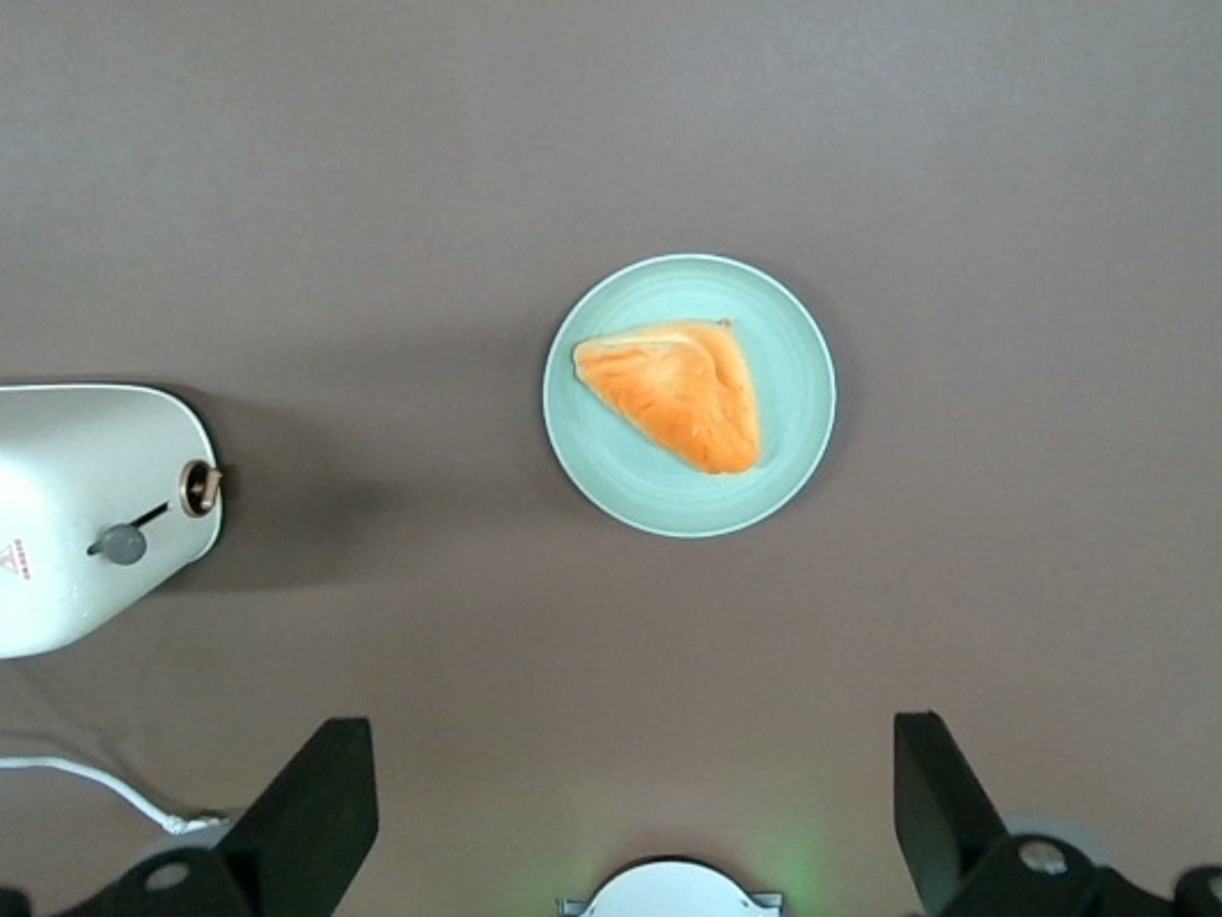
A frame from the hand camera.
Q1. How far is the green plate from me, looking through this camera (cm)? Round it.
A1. 63cm

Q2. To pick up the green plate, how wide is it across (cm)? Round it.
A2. 20cm

